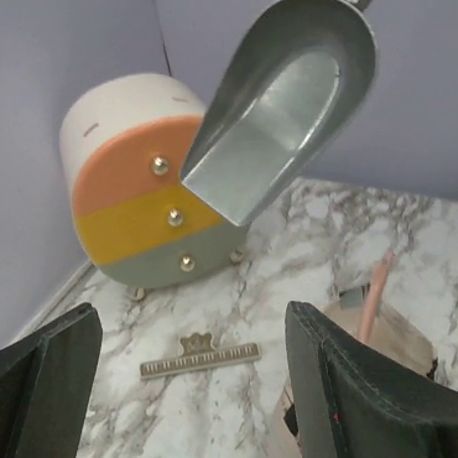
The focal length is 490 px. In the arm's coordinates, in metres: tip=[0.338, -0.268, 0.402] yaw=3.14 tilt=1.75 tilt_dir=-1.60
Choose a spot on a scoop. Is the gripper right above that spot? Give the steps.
Scoop: at (300, 73)
Going straight down, the gripper lands: below the picture
Error right in the picture ≈ 0.062 m
Error up in the picture ≈ 0.189 m
Picture right, in the arm's axes = (cos(yaw), sin(yaw)) = (cos(3.14), sin(3.14)) = (-1.000, 0.002)
Picture up, in the arm's axes = (-sin(yaw), cos(yaw)) = (-0.002, -1.000)
Move = error right · picture right + error up · picture up = 0.062 · (-1.000, 0.002) + 0.189 · (-0.002, -1.000) = (-0.062, -0.189) m
Goal = tip + move = (0.338, -0.268) + (-0.062, -0.189) = (0.276, -0.457) m
Length of the move = √((-0.062)² + (-0.189)²) = 0.199 m
Lined up (within 0.02 m)? 0.199 ≥ 0.02, so no
